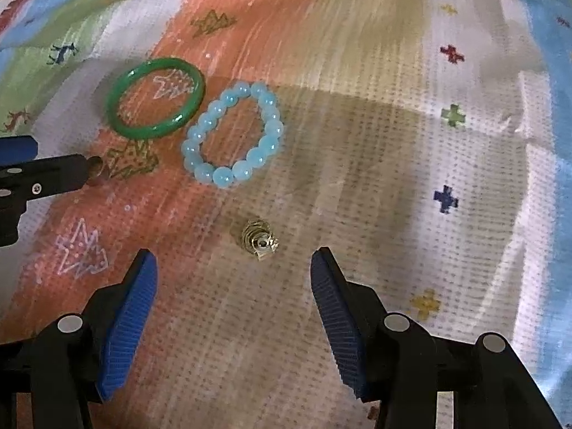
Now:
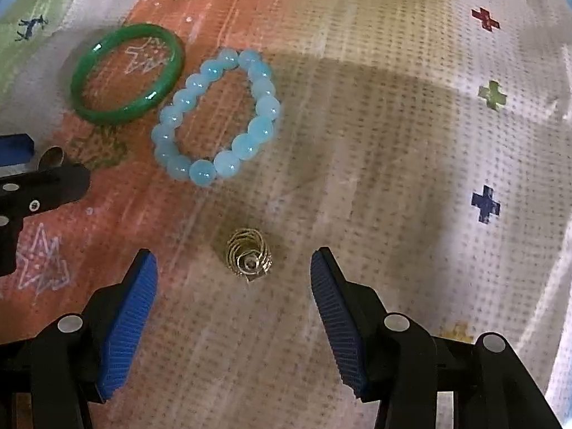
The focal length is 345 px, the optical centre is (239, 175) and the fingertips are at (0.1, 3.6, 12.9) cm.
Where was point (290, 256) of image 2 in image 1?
[291, 240]
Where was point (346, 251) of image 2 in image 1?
[335, 236]
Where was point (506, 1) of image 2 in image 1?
[472, 37]
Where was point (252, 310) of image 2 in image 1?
[262, 281]
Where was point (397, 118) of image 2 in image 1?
[374, 135]
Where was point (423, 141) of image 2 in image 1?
[395, 152]
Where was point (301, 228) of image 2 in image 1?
[300, 219]
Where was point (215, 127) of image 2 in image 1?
[232, 143]
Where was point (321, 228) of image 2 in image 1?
[315, 219]
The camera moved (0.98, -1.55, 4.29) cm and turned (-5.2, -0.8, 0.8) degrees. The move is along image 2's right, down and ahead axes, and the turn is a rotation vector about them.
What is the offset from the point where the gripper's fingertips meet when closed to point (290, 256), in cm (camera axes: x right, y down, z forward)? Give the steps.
In image 1: (291, 240)
Lens distortion: small
With the camera's turn undone = (291, 240) rotated by (5.2, 0.8, -0.8) degrees = (296, 207)
Shift in y = 207 - 256 = -49 px
Pixels from centre = 207 - 175 = 32 px
Depth = (focal length * move down - pixels from centre * move ahead) / shift = (345 * (-1.55) - 32 * 4.29) / (-49) = (-534.75 - 137.28) / (-49) = -672.03 / (-49) = 13.7 cm
Right of the camera = (x - centre x) * depth / focal length = (290 - 239) * 13.7 / 345 = 2.0 cm
Down from the camera = (y - centre y) * depth / focal length = (256 - 175) * 13.7 / 345 = 3.2 cm
Offset = (right, down, depth) - fingertips = (2.0, 3.2, 13.7) - (0.1, 3.6, 12.9) = (1.9, -0.4, 0.8) cm
Would closing now pinch that exact spot? maybe
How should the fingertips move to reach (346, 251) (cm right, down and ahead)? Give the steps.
In image 1: (335, 236)
Lens distortion: small
With the camera's turn undone = (335, 236) rotated by (5.2, 0.8, -0.8) degrees = (340, 203)
Shift in y = 203 - 251 = -48 px
Pixels from centre = 203 - 175 = 28 px
Depth = (focal length * move down - pixels from centre * move ahead) / shift = (345 * (-1.55) - 28 * 4.29) / (-48) = (-534.75 - 120.12) / (-48) = -654.87 / (-48) = 13.6 cm
Right of the camera: about 4.4 cm
Down from the camera: about 3.2 cm
Offset = (right, down, depth) - fingertips = (4.4, 3.2, 13.6) - (0.1, 3.6, 12.9) = (4.3, -0.4, 0.7) cm
Would closing now pinch that exact spot? maybe
